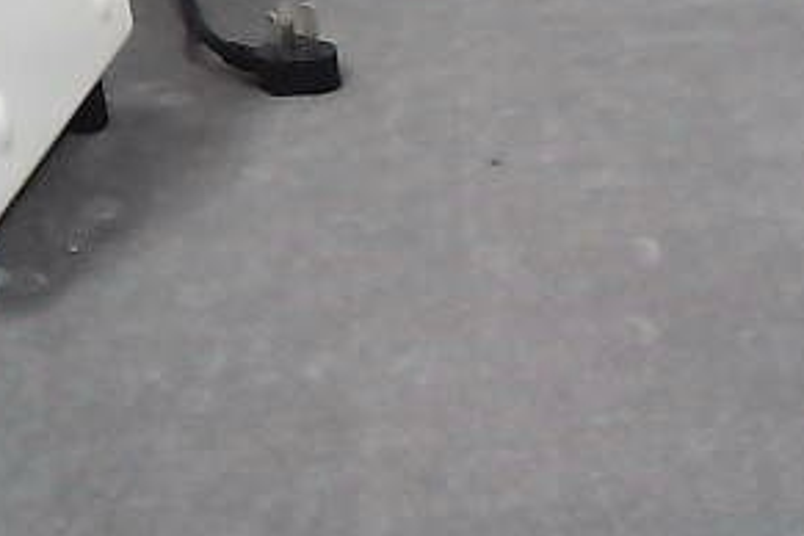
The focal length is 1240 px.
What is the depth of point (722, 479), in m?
0.335
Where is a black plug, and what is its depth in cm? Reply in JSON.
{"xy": [299, 64], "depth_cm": 55.7}
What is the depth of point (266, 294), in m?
0.415
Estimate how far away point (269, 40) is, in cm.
58.7
